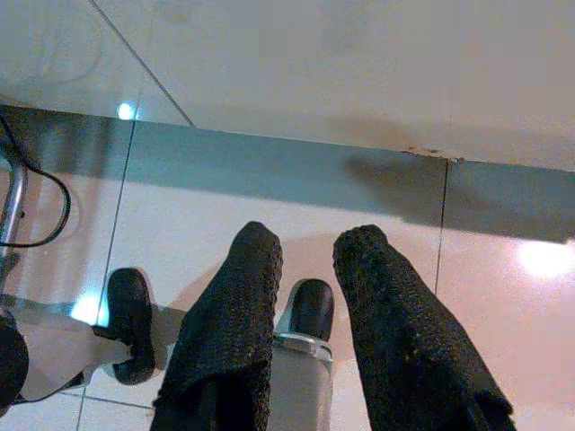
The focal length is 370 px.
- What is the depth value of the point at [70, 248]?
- I'd estimate 25.4in.
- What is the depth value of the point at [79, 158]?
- I'd estimate 25.7in.
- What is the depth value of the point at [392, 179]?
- I'd estimate 24.1in.
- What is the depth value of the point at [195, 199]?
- I'd estimate 24.9in.
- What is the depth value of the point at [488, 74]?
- I'd estimate 11.6in.
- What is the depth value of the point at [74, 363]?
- I'd estimate 16.5in.
